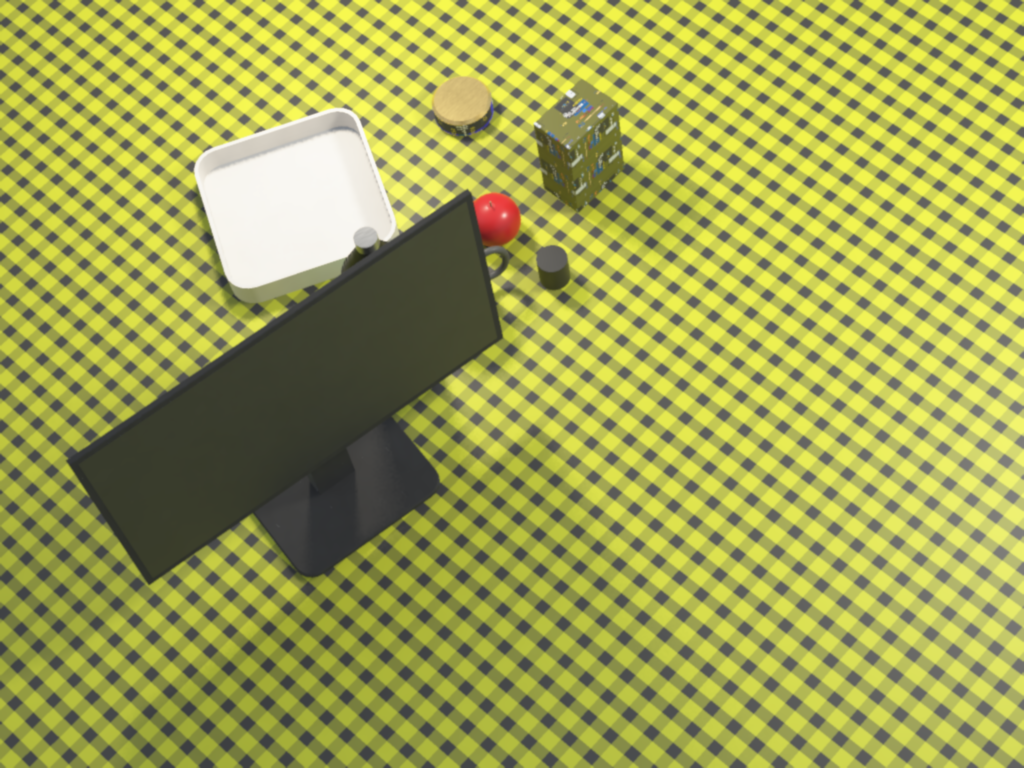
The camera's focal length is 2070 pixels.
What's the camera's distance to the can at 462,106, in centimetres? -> 290 cm
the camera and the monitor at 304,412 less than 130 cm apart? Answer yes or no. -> no
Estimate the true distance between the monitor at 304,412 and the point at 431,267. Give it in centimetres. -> 24 cm
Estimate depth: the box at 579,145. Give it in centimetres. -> 272 cm
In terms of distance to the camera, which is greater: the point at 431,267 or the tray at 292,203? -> the tray at 292,203
